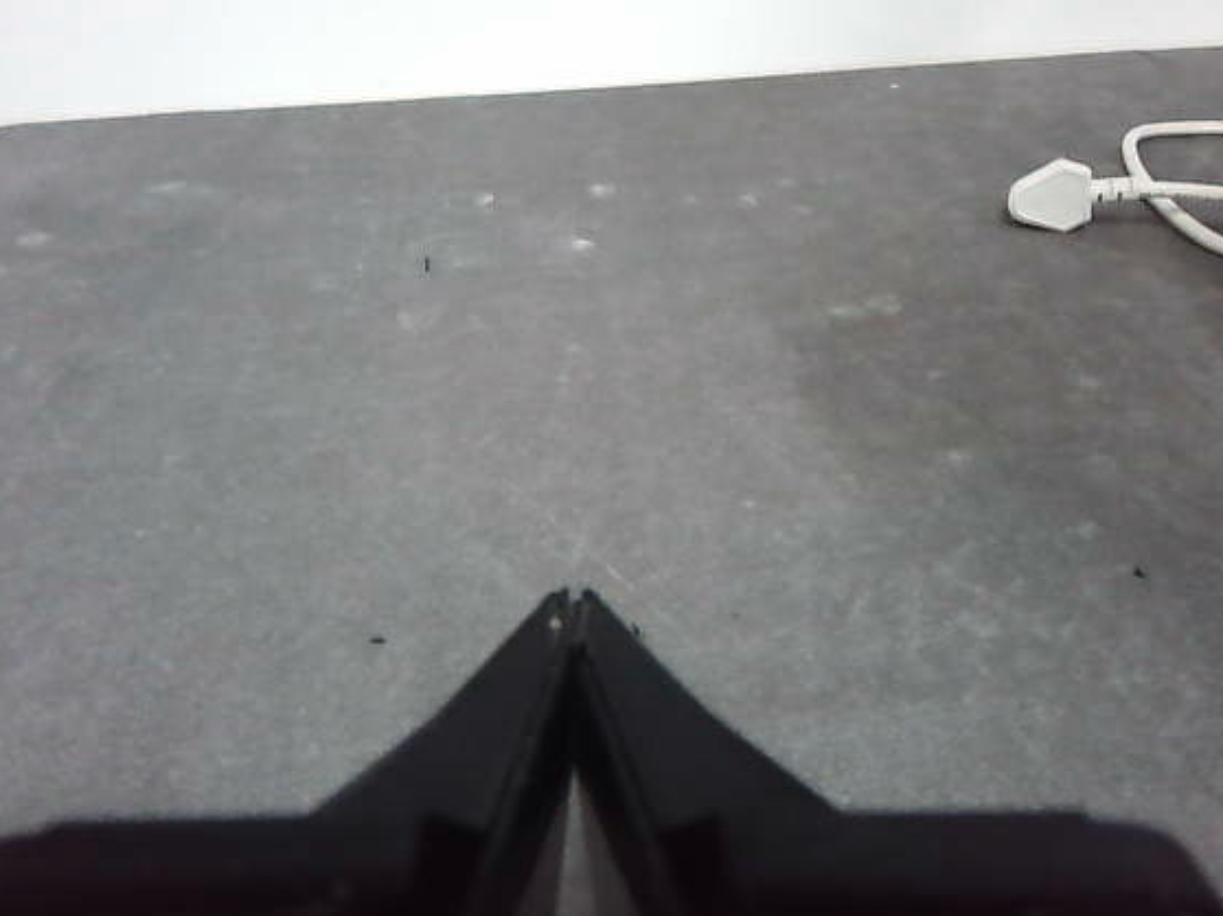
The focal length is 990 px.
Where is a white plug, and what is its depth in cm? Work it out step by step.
Location: (1053, 196)
Endpoints: (1050, 163), (1050, 229)
Span in pixels = 229 − 163 = 66 px
Actual span ≈ 3.1 cm
Depth = focal length × actual span ÷ span in pixels = 990 × 3.1 ÷ 66 = 46.5 cm
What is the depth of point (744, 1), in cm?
69.4
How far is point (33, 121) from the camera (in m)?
0.693
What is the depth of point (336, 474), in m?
0.344
